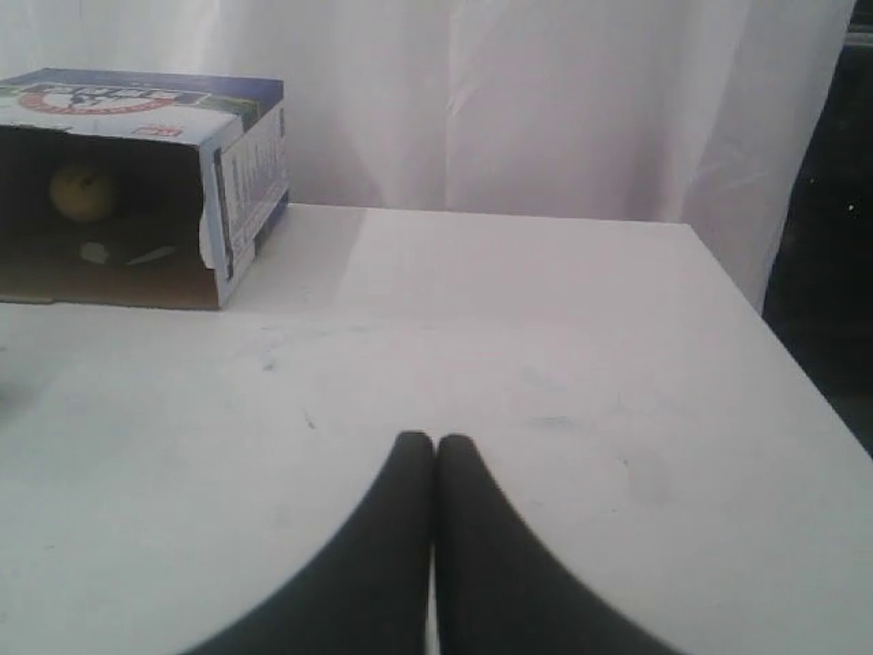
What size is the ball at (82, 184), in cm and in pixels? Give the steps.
True size ≈ 5.8 cm
Edges: (82, 163), (82, 223)
Apparent size = 223 − 163 = 60 px
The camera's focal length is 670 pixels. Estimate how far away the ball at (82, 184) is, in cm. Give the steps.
Distance = focal length × true size / apparent size = 670 × 5.8 / 60 = 64.8 cm
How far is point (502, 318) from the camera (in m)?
0.550
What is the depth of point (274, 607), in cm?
6.7
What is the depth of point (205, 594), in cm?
31.2
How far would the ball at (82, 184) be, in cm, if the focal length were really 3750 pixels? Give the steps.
Distance = focal length × true size / apparent size = 3750 × 5.8 / 60 = 362.5 cm
